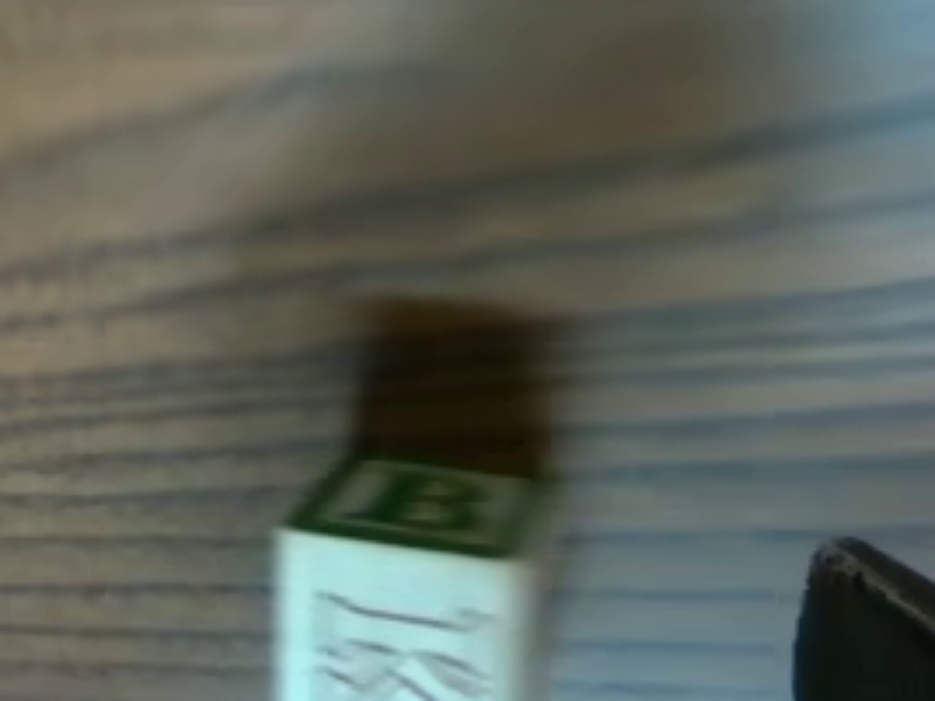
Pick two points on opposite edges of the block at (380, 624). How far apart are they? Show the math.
True size ≈ 3.1 cm
Edge pixels: (277, 617), (538, 637)
Apparent size = √((538 − 277)² + (637 − 617)²) = 262 px
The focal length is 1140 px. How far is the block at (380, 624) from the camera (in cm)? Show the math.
Depth = focal length × true size / apparent size = 1140 × 3.1 / 262 = 13.5 cm
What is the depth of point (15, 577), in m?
0.187
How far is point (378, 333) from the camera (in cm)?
16.3
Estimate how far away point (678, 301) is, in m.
0.150
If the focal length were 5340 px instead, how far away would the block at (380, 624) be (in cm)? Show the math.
Depth = focal length × true size / apparent size = 5340 × 3.1 / 262 = 63.2 cm
